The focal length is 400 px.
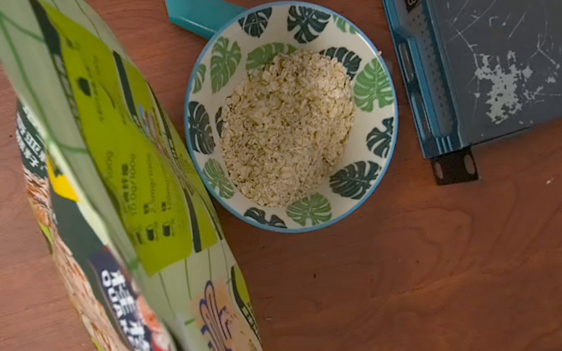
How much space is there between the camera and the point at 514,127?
277mm

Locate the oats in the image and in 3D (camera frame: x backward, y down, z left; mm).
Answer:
[284, 125], at (-278, -31, 0)

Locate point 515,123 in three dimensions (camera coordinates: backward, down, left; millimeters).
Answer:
(-278, -28, -142)

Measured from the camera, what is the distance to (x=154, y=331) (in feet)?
0.240

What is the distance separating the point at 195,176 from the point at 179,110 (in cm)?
7.2

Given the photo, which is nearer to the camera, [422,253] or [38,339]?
[38,339]

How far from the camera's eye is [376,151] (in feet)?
0.849

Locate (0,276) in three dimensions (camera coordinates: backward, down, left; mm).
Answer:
(-241, 63, 191)

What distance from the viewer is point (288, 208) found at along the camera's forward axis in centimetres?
26.6

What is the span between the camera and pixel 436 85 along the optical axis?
287 mm

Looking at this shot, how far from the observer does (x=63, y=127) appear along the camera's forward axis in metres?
0.070

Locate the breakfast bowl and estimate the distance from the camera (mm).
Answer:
(371, 85), 264 mm

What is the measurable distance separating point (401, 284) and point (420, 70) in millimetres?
138

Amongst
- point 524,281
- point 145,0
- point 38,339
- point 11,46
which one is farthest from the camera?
point 524,281

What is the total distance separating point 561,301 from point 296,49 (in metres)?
0.261

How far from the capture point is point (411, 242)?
304 mm

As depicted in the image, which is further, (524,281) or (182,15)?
(524,281)

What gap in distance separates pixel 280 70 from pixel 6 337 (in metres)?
0.250

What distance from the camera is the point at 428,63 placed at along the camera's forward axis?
28.9 centimetres
